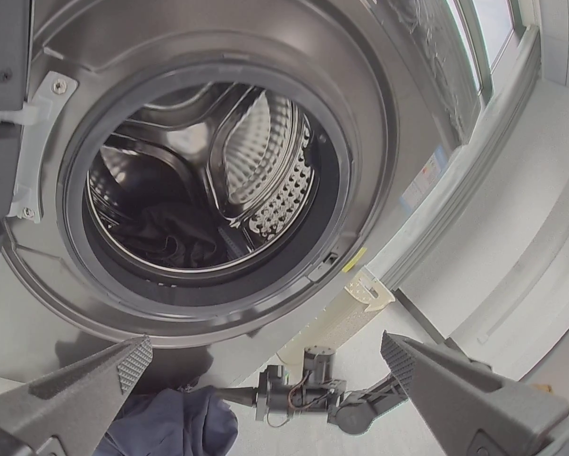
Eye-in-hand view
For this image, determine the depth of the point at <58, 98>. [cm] Its depth is about 11.4 centimetres.
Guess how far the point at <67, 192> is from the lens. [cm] The depth is 15.2 centimetres.
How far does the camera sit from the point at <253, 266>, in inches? 15.5 inches from the camera.
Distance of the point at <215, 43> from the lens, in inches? The camera is 5.8 inches from the point at <215, 43>.
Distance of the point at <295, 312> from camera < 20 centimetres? no
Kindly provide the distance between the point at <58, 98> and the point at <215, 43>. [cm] They're about 12.2 centimetres apart.
